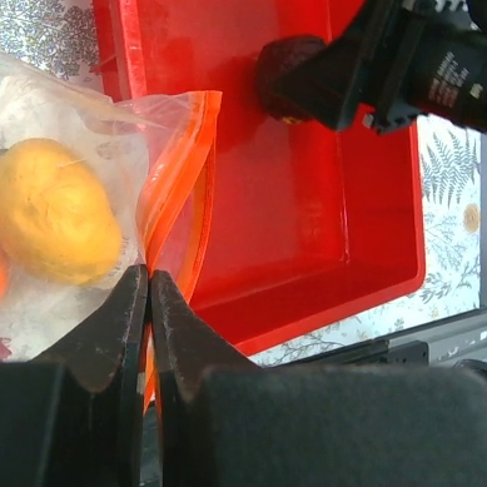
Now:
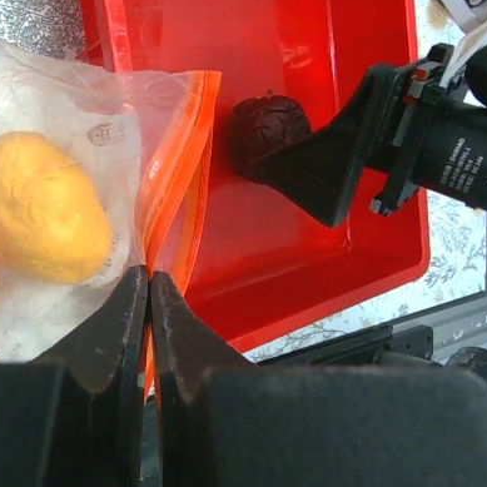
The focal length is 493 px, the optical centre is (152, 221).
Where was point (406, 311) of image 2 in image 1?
[402, 325]
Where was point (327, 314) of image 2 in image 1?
[325, 324]
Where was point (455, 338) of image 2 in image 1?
[449, 355]
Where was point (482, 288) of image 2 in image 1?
[476, 306]
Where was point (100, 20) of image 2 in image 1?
[116, 35]
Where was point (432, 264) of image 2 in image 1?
[427, 280]
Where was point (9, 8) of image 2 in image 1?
[28, 22]
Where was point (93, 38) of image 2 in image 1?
[107, 52]
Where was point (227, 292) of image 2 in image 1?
[228, 301]
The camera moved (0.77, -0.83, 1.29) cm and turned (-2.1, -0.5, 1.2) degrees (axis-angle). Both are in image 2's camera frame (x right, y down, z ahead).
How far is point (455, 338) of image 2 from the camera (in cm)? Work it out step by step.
Match in image 1: (449, 355)
Lens distortion: small
Corrected for the turn = (449, 355) rotated by (2.1, 0.5, -1.2) degrees = (455, 330)
Shift in y = 330 - 338 = -8 px, too small to triangulate
Depth by eye ≈ 61.7 cm
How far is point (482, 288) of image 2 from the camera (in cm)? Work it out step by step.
Match in image 1: (476, 306)
Lens distortion: small
Corrected for the turn = (476, 306) rotated by (2.1, 0.5, -1.2) degrees = (482, 281)
Shift in y = 281 - 288 = -7 px, too small to triangulate
Depth by eye ≈ 64.2 cm
